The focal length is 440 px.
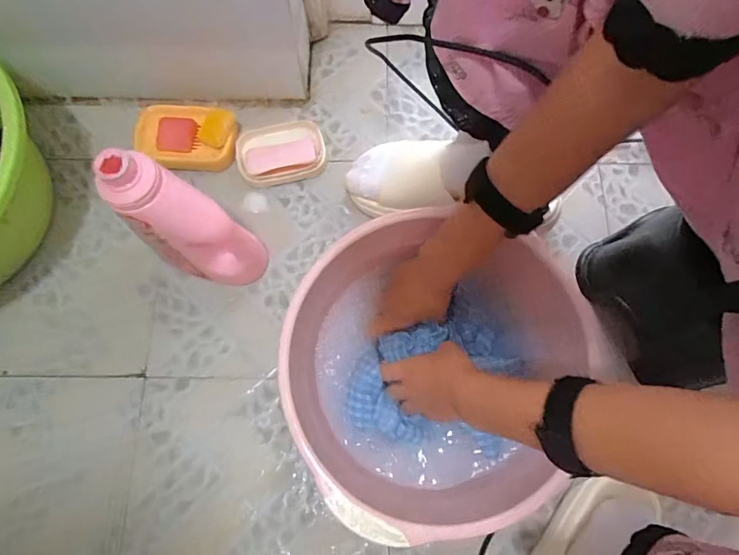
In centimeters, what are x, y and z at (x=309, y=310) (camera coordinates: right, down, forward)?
(-6.9, 3.8, 51.1)

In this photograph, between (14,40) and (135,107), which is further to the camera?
(135,107)

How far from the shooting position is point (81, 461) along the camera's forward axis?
51.6cm

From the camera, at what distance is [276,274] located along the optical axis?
57.5 centimetres

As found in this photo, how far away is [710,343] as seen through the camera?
0.438 meters

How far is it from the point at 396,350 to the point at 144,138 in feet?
1.501

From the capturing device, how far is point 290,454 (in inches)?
20.39

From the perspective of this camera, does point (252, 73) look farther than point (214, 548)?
Yes

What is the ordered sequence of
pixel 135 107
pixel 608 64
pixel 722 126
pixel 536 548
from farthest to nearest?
1. pixel 135 107
2. pixel 536 548
3. pixel 722 126
4. pixel 608 64

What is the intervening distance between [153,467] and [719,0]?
2.055 ft

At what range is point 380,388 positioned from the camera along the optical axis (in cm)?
47.9

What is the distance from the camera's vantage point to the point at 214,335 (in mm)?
556

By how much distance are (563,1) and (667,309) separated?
0.356 metres

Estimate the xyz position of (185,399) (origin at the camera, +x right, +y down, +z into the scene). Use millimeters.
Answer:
(-224, 148, 536)

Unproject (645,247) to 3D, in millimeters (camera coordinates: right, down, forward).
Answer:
(316, -35, 504)

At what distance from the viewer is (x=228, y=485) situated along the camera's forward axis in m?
0.510

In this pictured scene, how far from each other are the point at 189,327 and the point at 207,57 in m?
0.353

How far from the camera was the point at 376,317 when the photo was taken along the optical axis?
20.04 inches

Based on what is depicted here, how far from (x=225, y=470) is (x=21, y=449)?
237mm

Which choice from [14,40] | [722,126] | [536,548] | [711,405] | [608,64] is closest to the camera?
[711,405]

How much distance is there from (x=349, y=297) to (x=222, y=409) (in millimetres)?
208

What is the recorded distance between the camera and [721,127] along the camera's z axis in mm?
315
